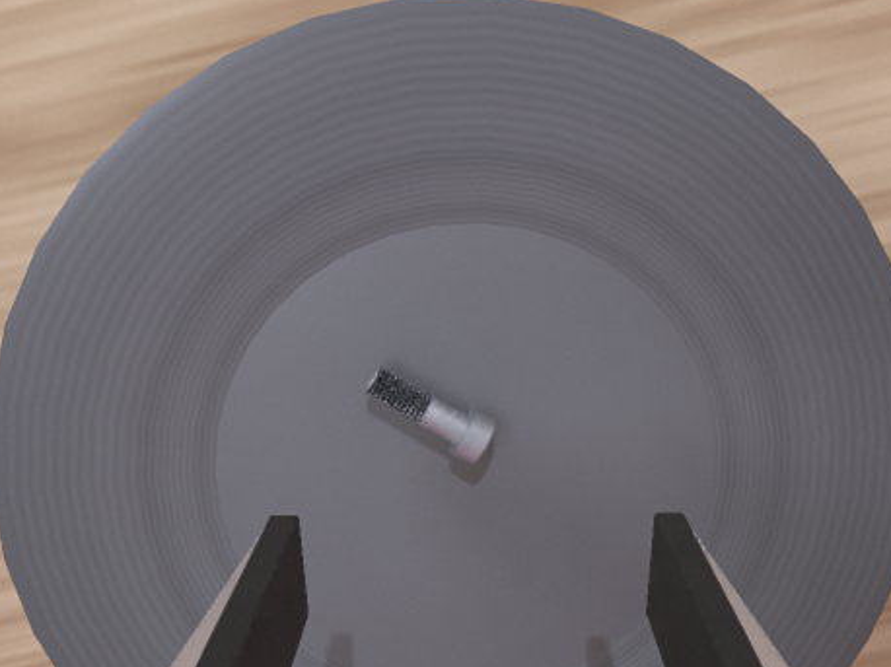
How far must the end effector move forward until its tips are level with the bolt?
5.2cm.

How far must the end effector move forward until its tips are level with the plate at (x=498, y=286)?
6.6cm.

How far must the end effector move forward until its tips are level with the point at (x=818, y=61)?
8.1cm.

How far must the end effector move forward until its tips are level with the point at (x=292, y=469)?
5.8cm.

